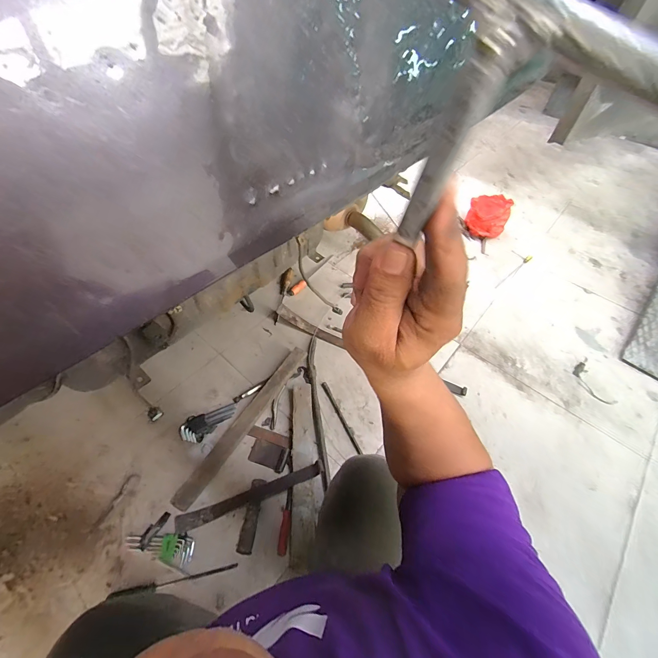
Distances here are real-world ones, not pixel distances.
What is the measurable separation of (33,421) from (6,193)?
113.3 centimetres

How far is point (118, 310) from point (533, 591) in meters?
0.308

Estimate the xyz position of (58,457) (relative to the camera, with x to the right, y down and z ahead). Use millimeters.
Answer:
(-713, 340, 852)

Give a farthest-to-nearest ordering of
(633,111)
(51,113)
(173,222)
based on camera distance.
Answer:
(633,111) → (173,222) → (51,113)

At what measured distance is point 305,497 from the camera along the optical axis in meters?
0.803

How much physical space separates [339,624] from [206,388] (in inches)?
33.65

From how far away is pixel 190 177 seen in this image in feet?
0.538

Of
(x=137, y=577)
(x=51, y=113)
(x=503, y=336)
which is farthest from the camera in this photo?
(x=503, y=336)

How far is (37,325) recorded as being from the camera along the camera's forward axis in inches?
5.79

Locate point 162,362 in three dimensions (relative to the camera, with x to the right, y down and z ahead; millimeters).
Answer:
(-535, 107, 1039)

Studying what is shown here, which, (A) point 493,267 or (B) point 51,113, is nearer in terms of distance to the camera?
(B) point 51,113

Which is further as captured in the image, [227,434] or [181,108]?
[227,434]

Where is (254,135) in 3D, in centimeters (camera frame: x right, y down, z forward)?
(-4.0, -10.5, 17.5)

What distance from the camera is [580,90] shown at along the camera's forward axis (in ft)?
4.483

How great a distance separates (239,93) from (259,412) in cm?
88.9

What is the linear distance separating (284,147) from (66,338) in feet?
0.510

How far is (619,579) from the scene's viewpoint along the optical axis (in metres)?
0.729

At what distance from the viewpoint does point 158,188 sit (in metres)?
0.156

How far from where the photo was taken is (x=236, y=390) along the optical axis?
1.005m

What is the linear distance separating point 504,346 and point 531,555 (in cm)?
99.3

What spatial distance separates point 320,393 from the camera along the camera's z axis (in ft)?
3.285

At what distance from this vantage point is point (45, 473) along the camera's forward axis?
827 mm
